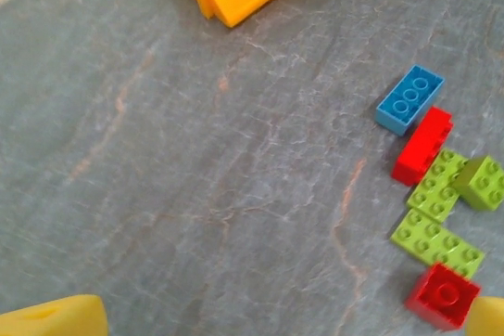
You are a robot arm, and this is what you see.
Q1. Is the long red brick at x=422, y=145 narrow enough to fit between gripper fingers that open to 50 mm? Reply YES or NO.
A1. YES

Q2. Is it left or right that the small red brick at x=441, y=295 needs to move in order to be horizontally centred in the image?
A2. left

Q3. Vertically in the frame, which direction is the long red brick at x=422, y=145 from the small red brick at x=441, y=295: down or up?
A3. up

Q4. Down or up: in the picture, where is the small red brick at x=441, y=295 compared with the blue brick at x=409, y=99?
A4. down

